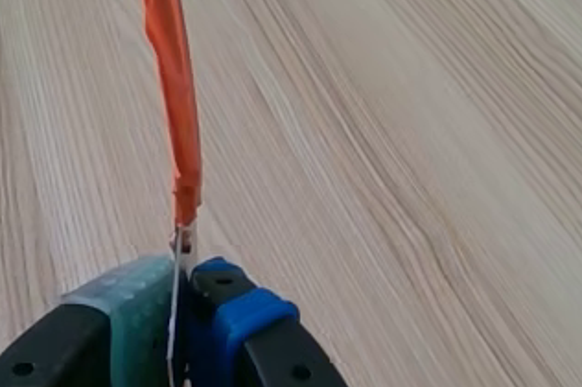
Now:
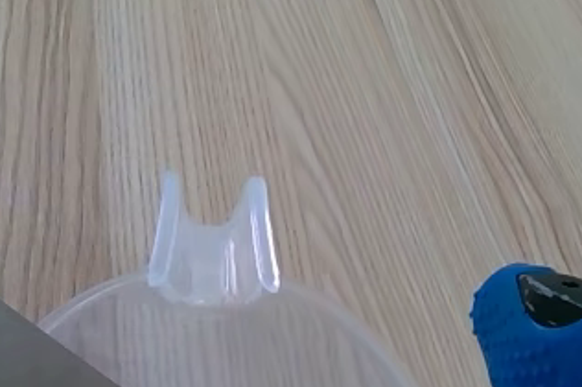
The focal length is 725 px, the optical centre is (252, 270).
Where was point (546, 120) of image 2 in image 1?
[419, 161]
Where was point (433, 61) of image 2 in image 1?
[317, 134]
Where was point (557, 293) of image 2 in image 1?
on the gripper
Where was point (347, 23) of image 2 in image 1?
[240, 119]
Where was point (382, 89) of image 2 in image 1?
[277, 171]
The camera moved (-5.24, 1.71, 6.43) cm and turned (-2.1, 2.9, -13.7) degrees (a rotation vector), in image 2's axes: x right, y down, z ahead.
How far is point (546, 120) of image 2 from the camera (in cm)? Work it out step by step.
Match in image 1: (419, 161)
Lens distortion: small
With the camera's turn undone = (419, 161) rotated by (2.1, -2.9, 13.7) degrees = (406, 173)
Shift in x = 406 - 546 = -140 px
Pixels from centre = 406 - 252 = 154 px
Depth = (focal length * move right - pixels from centre * move ahead) / shift = (725 * (-5.24) - 154 * 6.43) / (-140) = (-3799 - 990.22) / (-140) = -4789.22 / (-140) = 34.2 cm
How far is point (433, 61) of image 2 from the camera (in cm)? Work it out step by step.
Match in image 1: (317, 134)
Lens distortion: small
With the camera's turn undone = (317, 134) rotated by (2.1, -2.9, 13.7) degrees = (314, 122)
Shift in x = 314 - 433 = -119 px
Pixels from centre = 314 - 252 = 62 px
Depth = (focal length * move right - pixels from centre * move ahead) / shift = (725 * (-5.24) - 62 * 6.43) / (-119) = (-3799 - 398.66) / (-119) = -4197.66 / (-119) = 35.3 cm
